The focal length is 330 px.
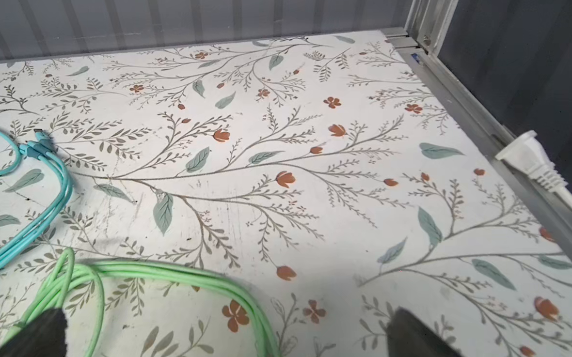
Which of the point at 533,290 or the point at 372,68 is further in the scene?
the point at 372,68

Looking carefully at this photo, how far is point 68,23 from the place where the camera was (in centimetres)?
38.8

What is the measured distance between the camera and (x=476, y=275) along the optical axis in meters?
0.232

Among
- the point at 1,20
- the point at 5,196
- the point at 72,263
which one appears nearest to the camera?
the point at 72,263

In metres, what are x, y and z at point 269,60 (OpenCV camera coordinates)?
(-0.022, -0.135, 0.385)

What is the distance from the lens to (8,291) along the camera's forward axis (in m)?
0.194

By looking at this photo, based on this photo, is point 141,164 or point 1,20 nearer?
point 141,164

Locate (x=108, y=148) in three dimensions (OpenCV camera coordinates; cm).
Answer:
(-16.5, -2.5, 27.8)

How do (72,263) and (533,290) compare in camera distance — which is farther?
(533,290)

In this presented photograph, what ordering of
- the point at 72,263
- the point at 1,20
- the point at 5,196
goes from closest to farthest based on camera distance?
the point at 72,263, the point at 5,196, the point at 1,20

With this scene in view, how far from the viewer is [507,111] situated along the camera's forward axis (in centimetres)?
38.5

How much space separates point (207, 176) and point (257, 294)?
0.100m

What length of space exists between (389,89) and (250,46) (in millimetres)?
174

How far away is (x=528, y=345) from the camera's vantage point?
0.689ft

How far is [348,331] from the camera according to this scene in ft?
0.669

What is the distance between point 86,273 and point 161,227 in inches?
2.21

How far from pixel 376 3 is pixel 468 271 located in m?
0.357

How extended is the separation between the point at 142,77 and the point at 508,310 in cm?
36.7

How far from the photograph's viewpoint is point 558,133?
1.101ft

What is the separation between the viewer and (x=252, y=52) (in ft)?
1.297

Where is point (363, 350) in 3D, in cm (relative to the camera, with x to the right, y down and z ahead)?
(3.9, 8.6, 19.8)

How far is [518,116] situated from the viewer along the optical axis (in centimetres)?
37.3
